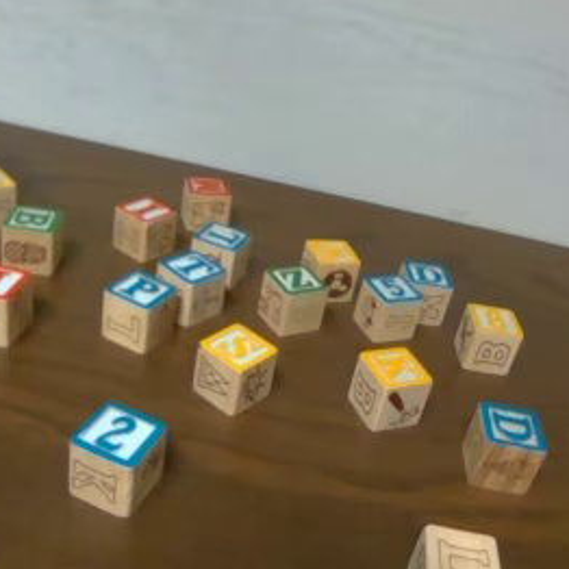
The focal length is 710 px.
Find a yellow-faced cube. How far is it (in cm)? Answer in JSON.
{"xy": [235, 365], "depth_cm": 34.3}
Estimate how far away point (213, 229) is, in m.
0.448
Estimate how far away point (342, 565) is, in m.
0.296
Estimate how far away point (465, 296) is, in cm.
51.5
